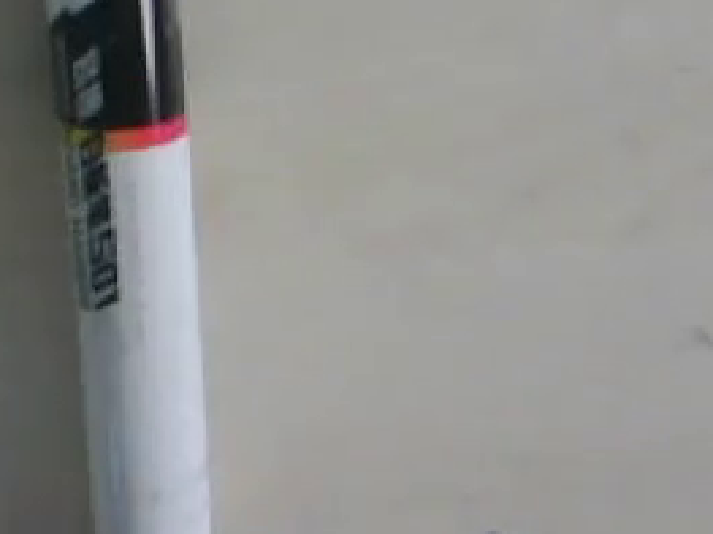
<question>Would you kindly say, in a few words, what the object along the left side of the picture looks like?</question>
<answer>A white marker-like tube, black at one end</answer>
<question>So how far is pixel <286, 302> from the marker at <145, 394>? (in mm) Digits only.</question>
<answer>24</answer>
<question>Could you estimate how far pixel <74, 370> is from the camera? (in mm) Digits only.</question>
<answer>168</answer>
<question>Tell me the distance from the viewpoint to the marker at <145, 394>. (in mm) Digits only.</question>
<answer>156</answer>
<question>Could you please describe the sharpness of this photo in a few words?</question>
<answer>Soft and slightly blurry</answer>
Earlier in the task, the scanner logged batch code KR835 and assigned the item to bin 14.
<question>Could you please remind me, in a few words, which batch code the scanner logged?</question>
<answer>Batch code KR835</answer>
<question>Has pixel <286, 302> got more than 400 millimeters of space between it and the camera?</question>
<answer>no</answer>
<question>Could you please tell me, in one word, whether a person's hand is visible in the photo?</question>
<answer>No</answer>
